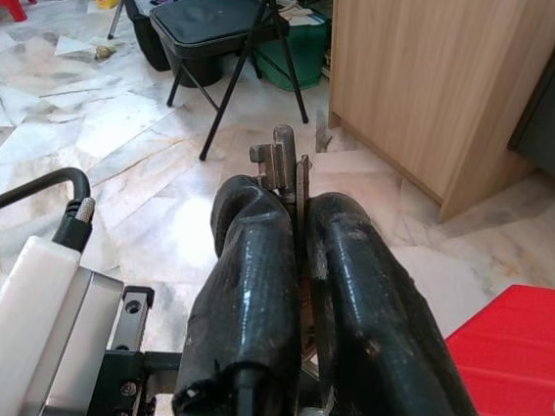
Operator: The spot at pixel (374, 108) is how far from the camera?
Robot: Roughly 48.1 in from the viewpoint.
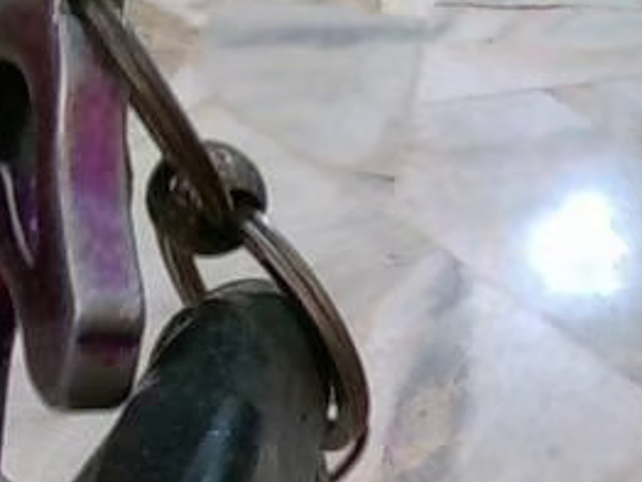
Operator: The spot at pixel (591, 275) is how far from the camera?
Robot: Roughly 43.8 in from the viewpoint.
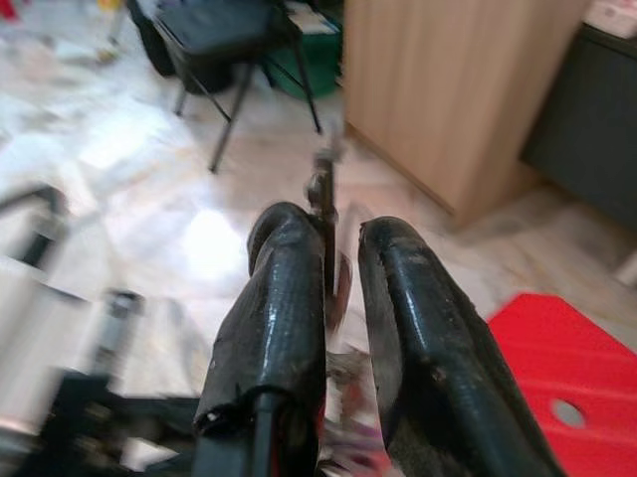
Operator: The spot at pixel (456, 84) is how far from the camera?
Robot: Roughly 37.2 in from the viewpoint.
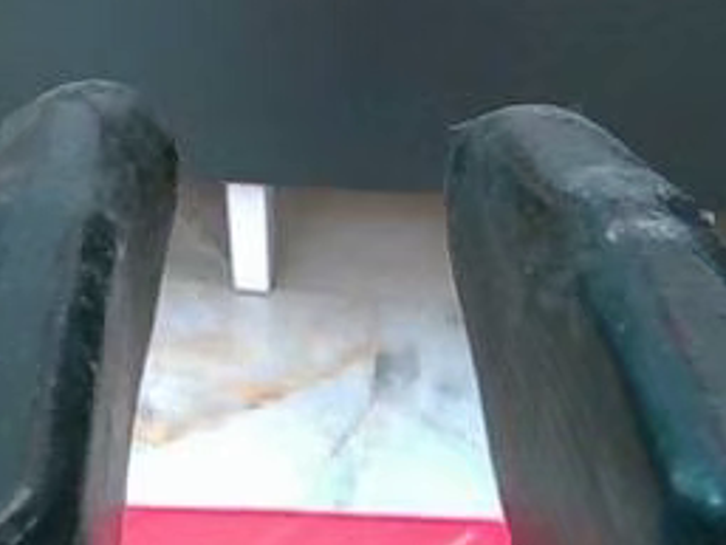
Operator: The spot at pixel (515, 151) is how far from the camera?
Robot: Roughly 3.4 in from the viewpoint.
